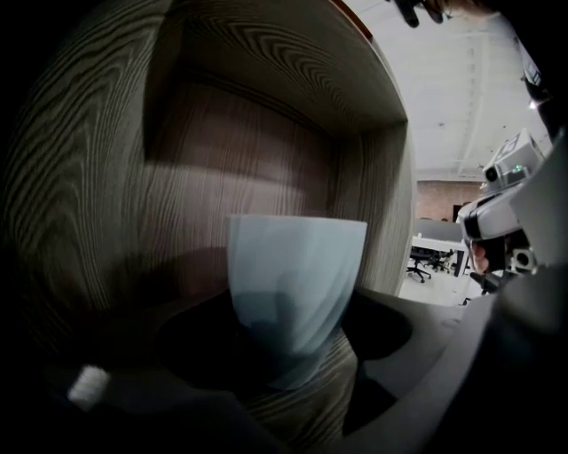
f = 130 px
For this image, determine the depth of the cup near (297,284). (Unit: centimetres)
6.3
i need the depth for the spot at (320,143)
(Unit: centimetres)
19.5
Please tell me the depth of the spot at (272,237) as seen from the camera. (Unit: centimetres)
6.2
How far is the spot at (240,239) from where the picture was taken? (Unit: centimetres)
7.1
Say how much deeper the spot at (322,189) sits than the spot at (310,223). (Unit: centimetres)
14.7
